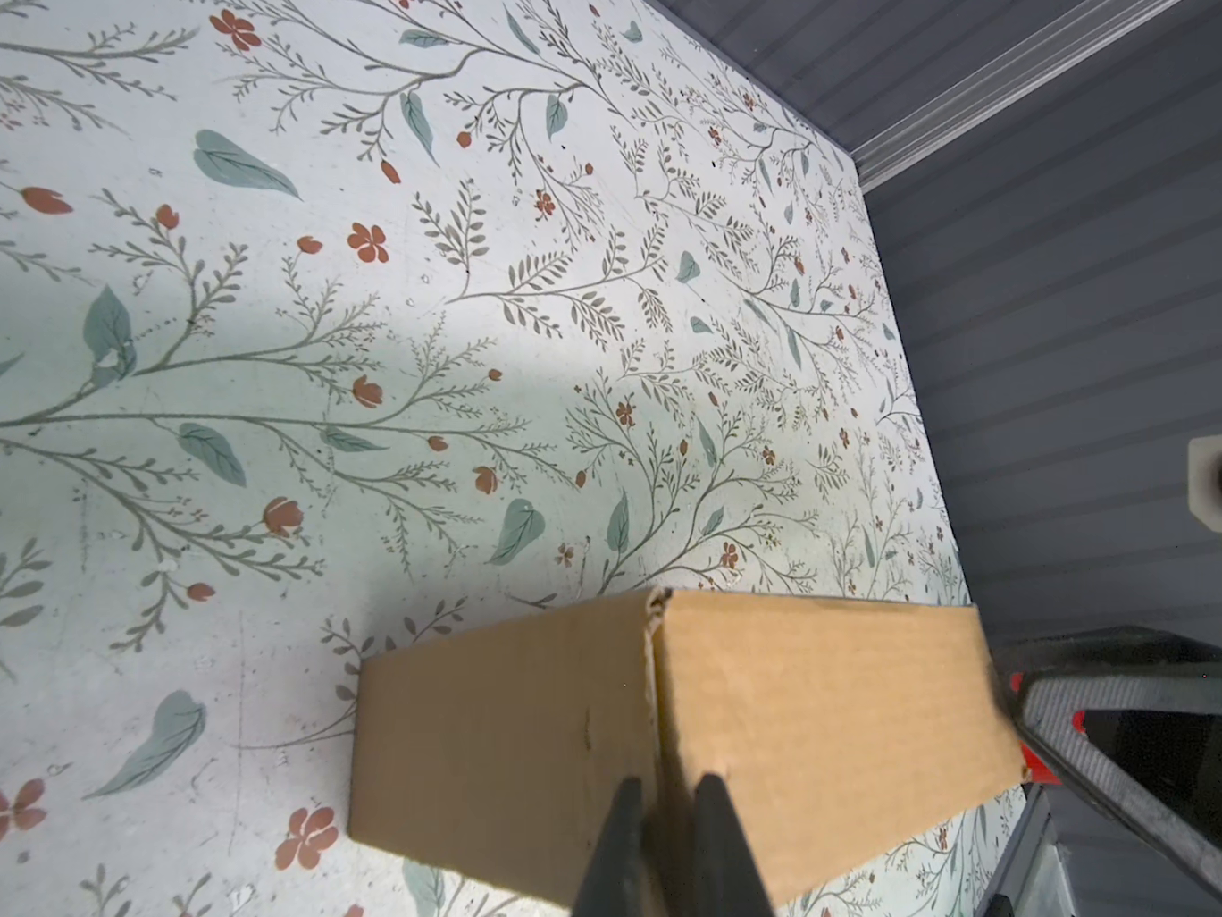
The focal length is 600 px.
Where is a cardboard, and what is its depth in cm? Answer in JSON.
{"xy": [831, 701], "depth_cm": 12.7}
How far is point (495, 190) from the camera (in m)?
0.30
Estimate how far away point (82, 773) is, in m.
0.15
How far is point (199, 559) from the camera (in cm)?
18.1
